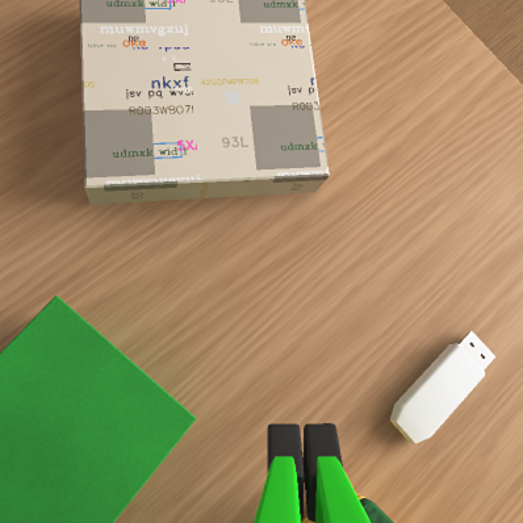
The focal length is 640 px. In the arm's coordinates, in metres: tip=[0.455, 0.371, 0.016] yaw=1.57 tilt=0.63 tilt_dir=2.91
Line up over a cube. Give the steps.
Cube: pixel (53, 435)
Where the gripper would land, going straight down: (244, 423)
Error right in the picture ≈ -0.063 m
Error up in the picture ≈ 0.001 m
Picture right, in the arm's axes = (cos(yaw), sin(yaw)) = (cos(1.57), sin(1.57)) = (0.001, 1.000)
Picture up, in the arm's axes = (-sin(yaw), cos(yaw)) = (-1.000, 0.001)
Move = error right * picture right + error up * picture up = -0.063 * (0.001, 1.000) + 0.001 * (-1.000, 0.001) = (-0.001, -0.063) m
New position = tip + move = (0.455, 0.371) + (-0.001, -0.063) = (0.454, 0.308) m
Length of the move = sqrt((-0.001)^2 + (-0.063)^2) = 0.063 m
Already lined up (within 0.02 m)? 0.063 >= 0.02, so no
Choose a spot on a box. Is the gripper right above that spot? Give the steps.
Box: pixel (197, 92)
Where the gripper would land, going straight down: (244, 423)
Error right in the picture ≈ -0.023 m
Error up in the picture ≈ 0.127 m
Picture right, in the arm's axes = (cos(yaw), sin(yaw)) = (cos(1.57), sin(1.57)) = (0.001, 1.000)
Picture up, in the arm's axes = (-sin(yaw), cos(yaw)) = (-1.000, 0.001)
Move = error right * picture right + error up * picture up = -0.023 * (0.001, 1.000) + 0.127 * (-1.000, 0.001) = (-0.127, -0.023) m
New position = tip + move = (0.455, 0.371) + (-0.127, -0.023) = (0.328, 0.348) m
Length of the move = sqrt((-0.127)^2 + (-0.023)^2) = 0.129 m
Lined up (within 0.02 m)? 0.129 >= 0.02, so no
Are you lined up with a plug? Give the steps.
Plug: pixel (440, 388)
Where the gripper would land, going straight down: (244, 423)
Error right in the picture ≈ 0.078 m
Error up in the picture ≈ 0.013 m
Picture right, in the arm's axes = (cos(yaw), sin(yaw)) = (cos(1.57), sin(1.57)) = (0.001, 1.000)
Picture up, in the arm's axes = (-sin(yaw), cos(yaw)) = (-1.000, 0.001)
Move = error right * picture right + error up * picture up = 0.078 * (0.001, 1.000) + 0.013 * (-1.000, 0.001) = (-0.013, 0.078) m
New position = tip + move = (0.455, 0.371) + (-0.013, 0.078) = (0.442, 0.449) m
Length of the move = sqrt((-0.013)^2 + 0.078^2) = 0.079 m
Lined up (within 0.02 m)? 0.079 >= 0.02, so no
